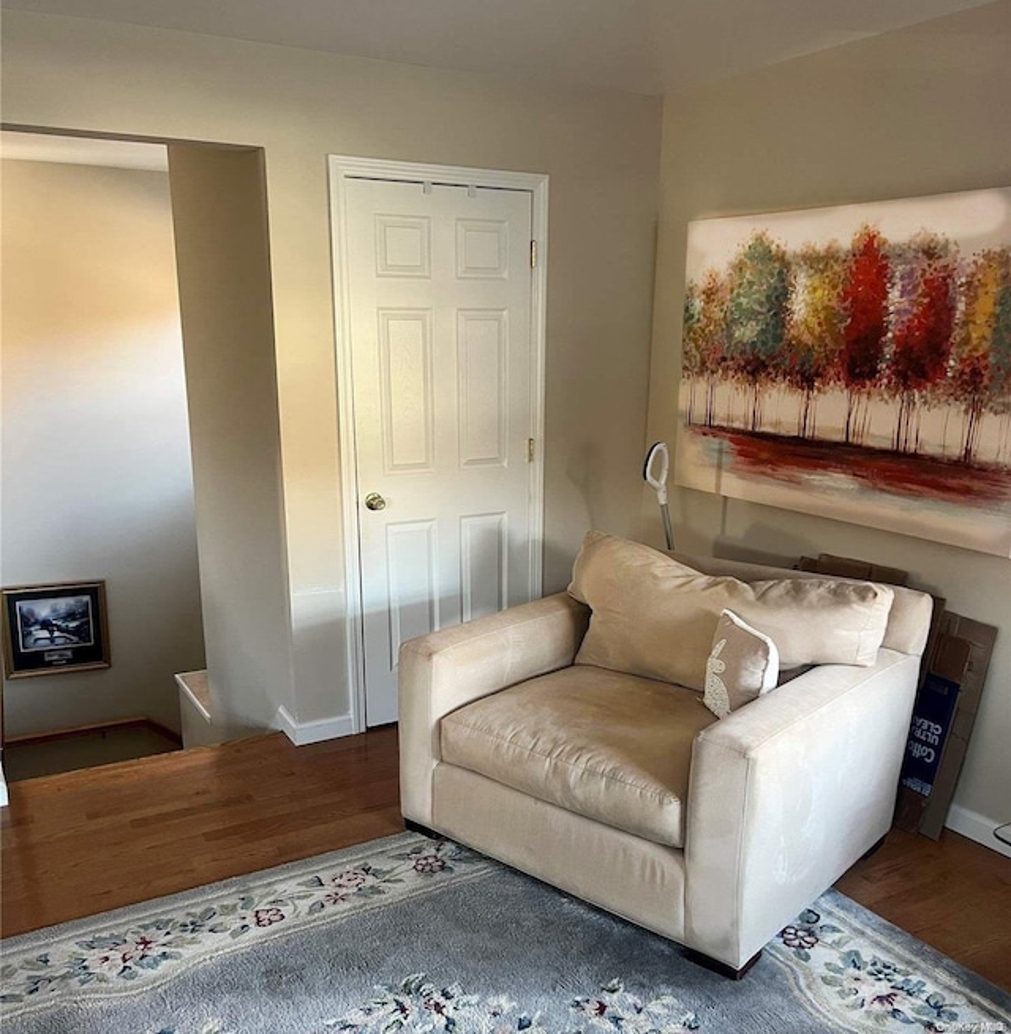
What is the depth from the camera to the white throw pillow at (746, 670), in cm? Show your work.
Edge pixels: (725, 610), (725, 717)
Real span across the line of sight ≈ 26.8 cm
Span in the image = 717 - 610 = 107 px
Focal length ≈ 910 px
Depth = focal length · real span / span in the image = 910 · 26.8 / 107 = 227.9 cm
